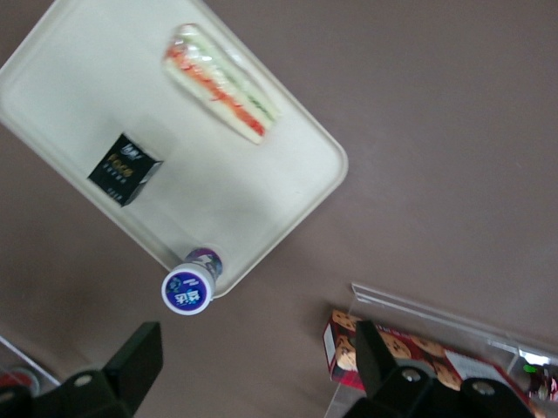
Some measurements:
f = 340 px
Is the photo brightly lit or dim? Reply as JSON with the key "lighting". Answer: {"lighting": "dim"}
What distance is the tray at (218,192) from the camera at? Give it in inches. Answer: 16.8 inches
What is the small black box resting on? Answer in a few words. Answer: The white tray
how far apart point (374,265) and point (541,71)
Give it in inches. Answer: 12.2 inches
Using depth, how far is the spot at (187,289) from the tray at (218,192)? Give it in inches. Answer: 5.1 inches
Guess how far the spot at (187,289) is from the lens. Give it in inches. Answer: 14.2 inches
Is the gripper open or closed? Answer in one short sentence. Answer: The gripper is open.
